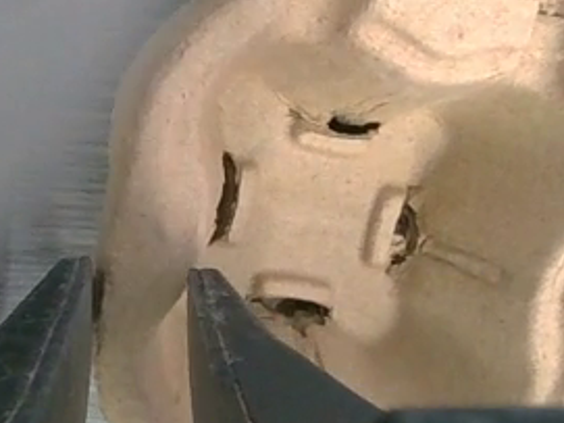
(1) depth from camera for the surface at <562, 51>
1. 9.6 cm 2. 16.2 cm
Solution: 2.
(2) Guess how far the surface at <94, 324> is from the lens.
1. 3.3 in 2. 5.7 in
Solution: 2.
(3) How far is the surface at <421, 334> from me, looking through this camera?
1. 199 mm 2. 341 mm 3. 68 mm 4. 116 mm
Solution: 1.
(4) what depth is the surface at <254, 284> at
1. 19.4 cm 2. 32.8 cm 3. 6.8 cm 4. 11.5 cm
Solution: 1.
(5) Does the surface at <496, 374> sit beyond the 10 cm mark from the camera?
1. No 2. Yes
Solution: 2.
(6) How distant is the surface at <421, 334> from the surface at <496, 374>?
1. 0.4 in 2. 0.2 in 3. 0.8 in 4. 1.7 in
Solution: 3.
